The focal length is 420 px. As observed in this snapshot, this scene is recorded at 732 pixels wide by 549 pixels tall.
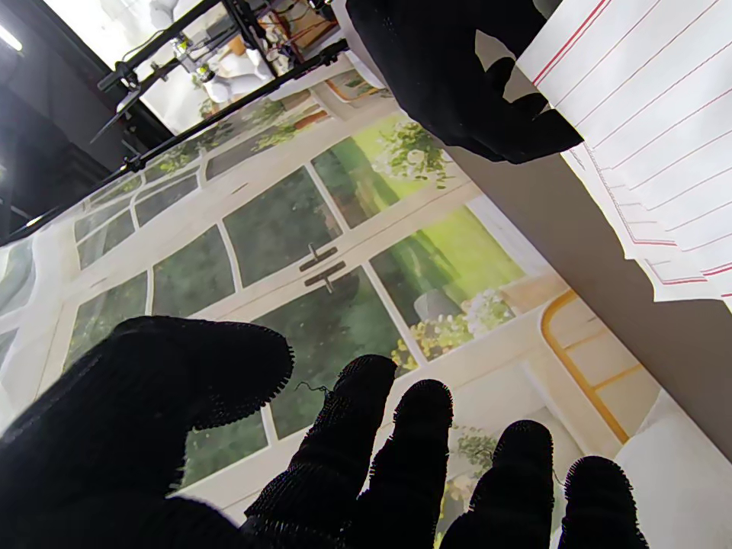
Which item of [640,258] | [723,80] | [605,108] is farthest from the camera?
[640,258]

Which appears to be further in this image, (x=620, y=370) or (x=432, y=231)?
(x=432, y=231)

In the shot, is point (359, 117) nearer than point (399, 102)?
No

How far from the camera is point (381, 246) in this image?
667 millimetres

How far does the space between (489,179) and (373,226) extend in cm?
19.9

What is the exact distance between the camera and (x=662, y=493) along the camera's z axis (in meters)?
0.391

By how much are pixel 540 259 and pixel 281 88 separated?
81.8 centimetres

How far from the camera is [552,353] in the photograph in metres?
0.493

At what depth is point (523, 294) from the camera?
549 millimetres

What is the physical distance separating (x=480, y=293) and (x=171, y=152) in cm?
87.3

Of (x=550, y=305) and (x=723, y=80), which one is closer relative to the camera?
(x=723, y=80)

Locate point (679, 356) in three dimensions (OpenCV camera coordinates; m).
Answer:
(0.286, 0.075, 0.371)

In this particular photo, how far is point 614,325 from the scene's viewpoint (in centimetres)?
47.4

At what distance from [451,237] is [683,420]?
1.190ft

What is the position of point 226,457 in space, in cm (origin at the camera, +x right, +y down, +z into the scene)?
(-17.5, 23.0, 51.6)

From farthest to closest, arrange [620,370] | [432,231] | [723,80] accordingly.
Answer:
[432,231] > [620,370] > [723,80]

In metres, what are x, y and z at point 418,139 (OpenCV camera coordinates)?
(0.102, -0.257, 0.804)

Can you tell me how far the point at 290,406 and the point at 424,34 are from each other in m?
0.441

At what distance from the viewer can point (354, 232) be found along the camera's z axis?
703 millimetres

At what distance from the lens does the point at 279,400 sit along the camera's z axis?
54.1 centimetres

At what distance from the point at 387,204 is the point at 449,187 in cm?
10.7

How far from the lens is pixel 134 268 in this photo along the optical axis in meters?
0.823

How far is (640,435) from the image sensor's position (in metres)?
0.423
